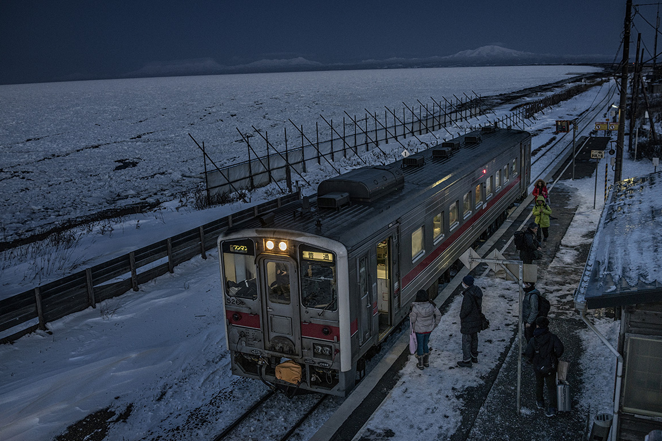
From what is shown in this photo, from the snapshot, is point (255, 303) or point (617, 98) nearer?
point (255, 303)

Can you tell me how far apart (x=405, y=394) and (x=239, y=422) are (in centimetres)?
287

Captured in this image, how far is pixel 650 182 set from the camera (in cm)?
1162

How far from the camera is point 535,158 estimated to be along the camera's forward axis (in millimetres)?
32788

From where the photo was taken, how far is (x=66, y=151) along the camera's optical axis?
48.2 meters

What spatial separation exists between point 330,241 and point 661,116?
1864 inches

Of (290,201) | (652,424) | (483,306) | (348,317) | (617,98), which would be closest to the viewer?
(652,424)

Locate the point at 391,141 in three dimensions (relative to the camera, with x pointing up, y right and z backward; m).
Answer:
(6.34, 4.90, -41.87)

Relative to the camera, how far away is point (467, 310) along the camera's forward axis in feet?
31.3

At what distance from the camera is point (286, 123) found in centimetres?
6052

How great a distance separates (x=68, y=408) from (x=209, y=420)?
253 cm

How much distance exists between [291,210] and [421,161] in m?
5.76

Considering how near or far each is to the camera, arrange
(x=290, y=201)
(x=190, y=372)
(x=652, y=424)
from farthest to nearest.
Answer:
(x=290, y=201)
(x=190, y=372)
(x=652, y=424)

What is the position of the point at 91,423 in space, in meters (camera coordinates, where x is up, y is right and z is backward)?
(-3.40, -4.00, -8.76)

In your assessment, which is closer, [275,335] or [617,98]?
[275,335]

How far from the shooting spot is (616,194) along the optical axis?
1191cm

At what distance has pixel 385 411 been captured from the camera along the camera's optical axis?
8.69m

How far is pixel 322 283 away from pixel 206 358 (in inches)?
150

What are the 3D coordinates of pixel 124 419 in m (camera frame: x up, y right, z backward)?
(-3.37, -3.50, -8.87)

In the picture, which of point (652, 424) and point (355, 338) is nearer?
point (652, 424)

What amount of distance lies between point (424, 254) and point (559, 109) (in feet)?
198

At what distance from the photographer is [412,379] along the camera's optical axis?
963 cm

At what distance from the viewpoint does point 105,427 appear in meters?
8.66
